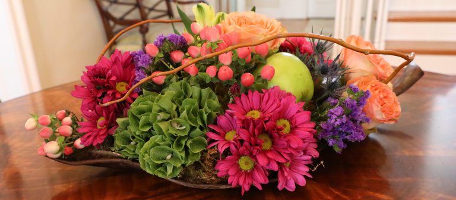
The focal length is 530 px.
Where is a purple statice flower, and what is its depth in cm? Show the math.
Position in the image: (344, 119)
Edge pixels: (331, 146), (359, 90)
Apparent span = √((359 − 331)² + (146 − 90)²) = 63 px
Actual span ≈ 8.1 cm
Depth = focal length × actual span ÷ apparent span = 530 × 8.1 ÷ 63 = 68.1 cm
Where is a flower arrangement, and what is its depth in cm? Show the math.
Position in the image: (227, 102)
Edge pixels: (28, 119), (390, 90)
Apparent span = √((390 − 28)² + (119 − 90)²) = 363 px
Actual span ≈ 46.9 cm
Depth = focal length × actual span ÷ apparent span = 530 × 46.9 ÷ 363 = 68.5 cm
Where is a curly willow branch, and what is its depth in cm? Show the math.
Position in the image: (253, 43)
Edge pixels: (97, 60), (412, 53)
Apparent span = √((412 − 97)² + (60 − 53)²) = 315 px
Actual span ≈ 40.0 cm
Depth = focal length × actual span ÷ apparent span = 530 × 40.0 ÷ 315 = 67.3 cm
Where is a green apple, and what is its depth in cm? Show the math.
Position in the image: (290, 75)
Edge pixels: (269, 57), (313, 94)
Apparent span = √((313 − 269)² + (94 − 57)²) = 57 px
Actual span ≈ 7.9 cm
Depth = focal length × actual span ÷ apparent span = 530 × 7.9 ÷ 57 = 73.5 cm
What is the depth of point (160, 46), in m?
0.712
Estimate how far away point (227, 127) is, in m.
0.647
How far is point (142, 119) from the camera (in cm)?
63.6
